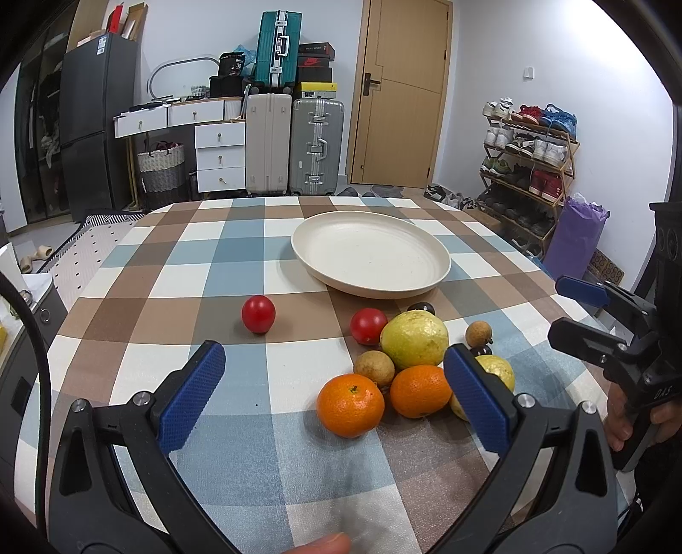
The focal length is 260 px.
**How far back from the lens is the spot at x=176, y=74 in meters? Number only.**
1.517

**I want to know how far the spot at x=303, y=400 is from the camera. [meters] Number only.**
0.183

**I need to know: is the spot at x=278, y=335 nearer the camera than the spot at x=472, y=94 is? Answer yes or no.**
Yes

